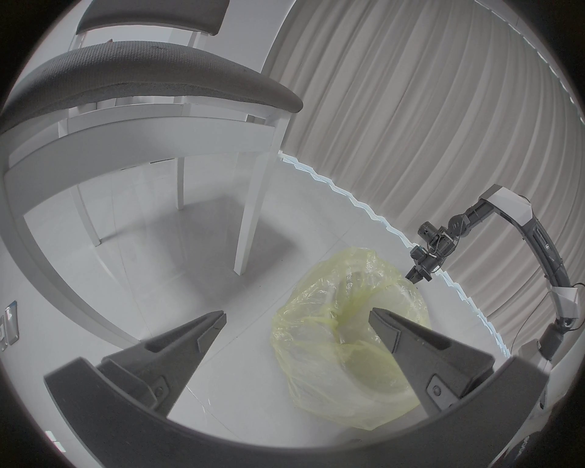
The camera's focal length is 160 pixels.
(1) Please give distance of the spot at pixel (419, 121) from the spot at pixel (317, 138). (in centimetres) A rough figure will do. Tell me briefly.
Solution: approx 89cm
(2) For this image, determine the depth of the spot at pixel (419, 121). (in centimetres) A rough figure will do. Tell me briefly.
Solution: It's roughly 81cm from the lens.
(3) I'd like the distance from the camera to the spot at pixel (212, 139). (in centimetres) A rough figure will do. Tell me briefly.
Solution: The depth is 14cm.
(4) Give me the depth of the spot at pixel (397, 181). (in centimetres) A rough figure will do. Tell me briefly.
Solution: About 107cm.
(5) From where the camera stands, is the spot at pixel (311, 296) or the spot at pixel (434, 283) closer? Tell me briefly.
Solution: Going with the spot at pixel (311, 296).
